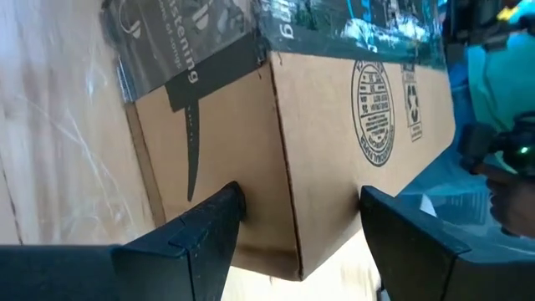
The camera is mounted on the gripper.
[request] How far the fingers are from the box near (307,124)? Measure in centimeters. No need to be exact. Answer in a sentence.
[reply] From the end effector fingertips to the box near (307,124) it is 3 centimeters.
